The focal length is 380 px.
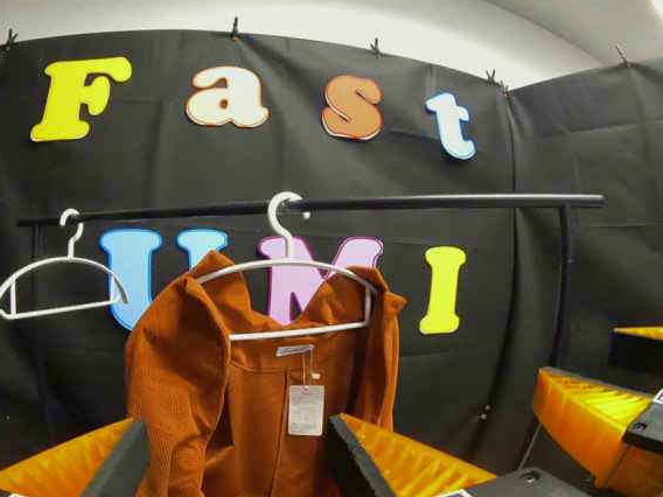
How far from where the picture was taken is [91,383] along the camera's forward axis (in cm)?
76.4

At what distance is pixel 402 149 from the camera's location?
111.8cm

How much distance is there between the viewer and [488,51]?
4.445ft

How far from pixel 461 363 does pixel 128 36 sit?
5.355 ft

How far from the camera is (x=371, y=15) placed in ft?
4.102

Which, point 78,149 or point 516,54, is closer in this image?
point 78,149

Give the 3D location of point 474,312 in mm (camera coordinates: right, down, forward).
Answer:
(488, 232, 1171)

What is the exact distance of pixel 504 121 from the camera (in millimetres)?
1225

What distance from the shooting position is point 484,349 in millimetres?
1185

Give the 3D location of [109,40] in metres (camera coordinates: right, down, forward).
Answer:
(-0.661, -0.786, 0.870)

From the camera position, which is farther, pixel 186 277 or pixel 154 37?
pixel 154 37

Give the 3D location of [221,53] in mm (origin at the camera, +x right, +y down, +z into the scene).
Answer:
(-308, -709, 997)

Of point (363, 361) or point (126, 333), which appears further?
point (126, 333)

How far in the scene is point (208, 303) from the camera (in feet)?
1.159

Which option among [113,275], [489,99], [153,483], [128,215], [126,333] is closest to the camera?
[153,483]

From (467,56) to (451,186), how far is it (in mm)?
713

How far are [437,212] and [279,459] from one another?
0.910 meters

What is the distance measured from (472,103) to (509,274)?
2.280 ft

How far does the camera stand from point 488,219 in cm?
121.4

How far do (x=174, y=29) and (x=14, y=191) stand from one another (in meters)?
0.785

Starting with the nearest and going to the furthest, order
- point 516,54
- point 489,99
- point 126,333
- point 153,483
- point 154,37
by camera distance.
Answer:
point 153,483 → point 126,333 → point 154,37 → point 489,99 → point 516,54

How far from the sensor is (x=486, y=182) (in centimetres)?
118.7

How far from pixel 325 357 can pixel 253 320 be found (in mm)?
145
